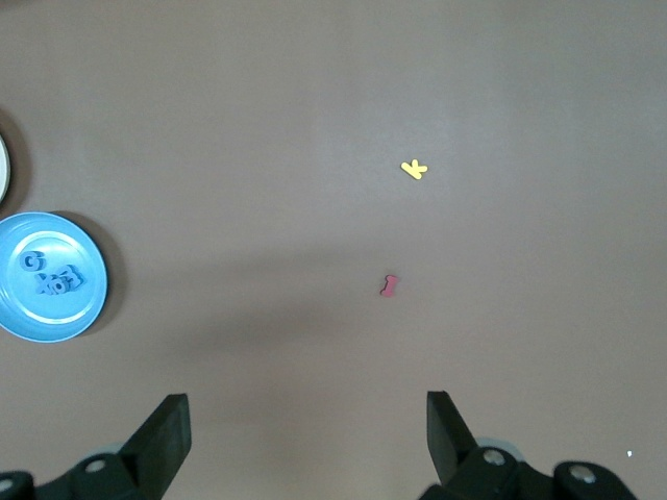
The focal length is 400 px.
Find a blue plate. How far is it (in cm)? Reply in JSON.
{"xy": [52, 265], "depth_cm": 60.6}
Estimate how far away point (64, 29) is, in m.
0.573
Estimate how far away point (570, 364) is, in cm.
61.6
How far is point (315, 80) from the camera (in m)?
0.573
